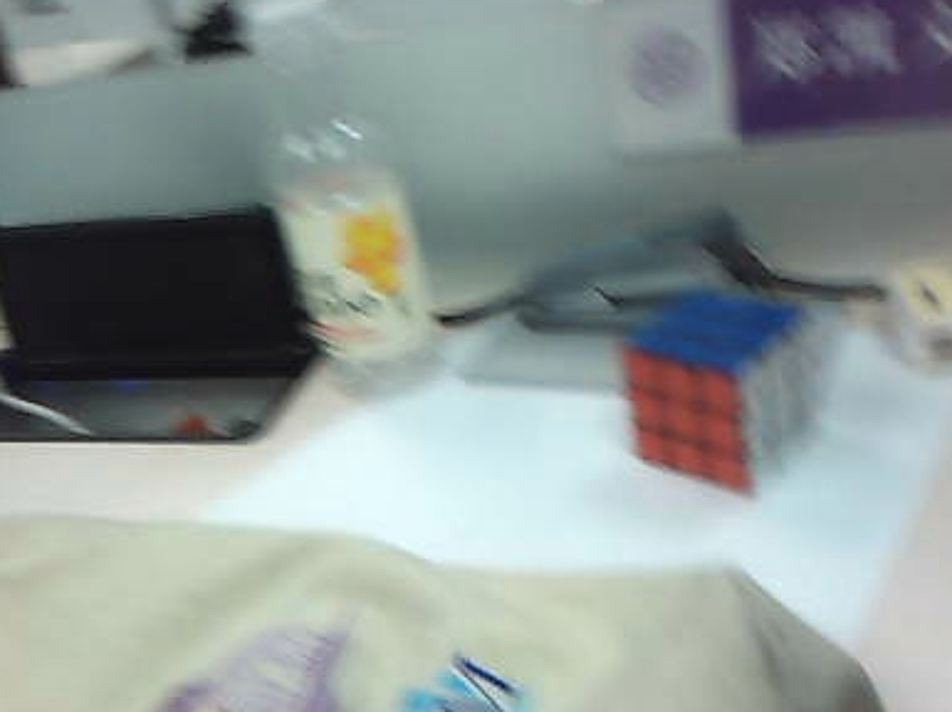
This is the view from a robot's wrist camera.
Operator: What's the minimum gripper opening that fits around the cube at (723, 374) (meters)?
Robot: 0.085
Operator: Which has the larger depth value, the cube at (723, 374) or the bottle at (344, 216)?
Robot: bottle
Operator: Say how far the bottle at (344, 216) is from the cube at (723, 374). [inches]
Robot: 8.3
